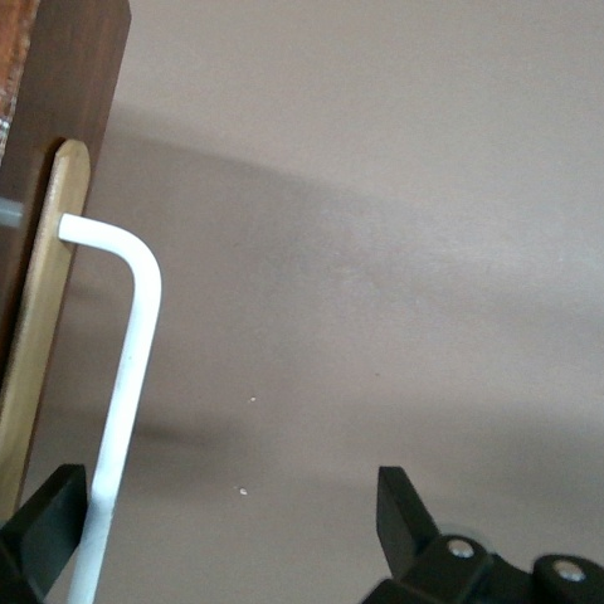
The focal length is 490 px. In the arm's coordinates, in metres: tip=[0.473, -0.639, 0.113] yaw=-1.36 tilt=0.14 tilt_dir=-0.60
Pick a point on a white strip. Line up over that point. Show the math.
White strip: at (77, 229)
Where the gripper would land: (226, 415)
Offset right in the image ≈ -0.043 m
Offset up in the image ≈ 0.085 m
Image right, in the arm's axes = (cos(yaw), sin(yaw)) = (cos(-1.36), sin(-1.36)) = (0.209, -0.978)
Image up, in the arm's axes = (-sin(yaw), cos(yaw)) = (0.978, 0.209)
Move = offset right · image right + offset up · image up = -0.043 · (0.209, -0.978) + 0.085 · (0.978, 0.209) = (0.074, 0.060) m
New position = tip + move = (0.473, -0.639) + (0.074, 0.060) = (0.547, -0.579) m
Distance to move = √(0.074² + 0.060²) = 0.095 m
Lined up before the move (within 0.02 m)? 0.095 ≥ 0.02, so no
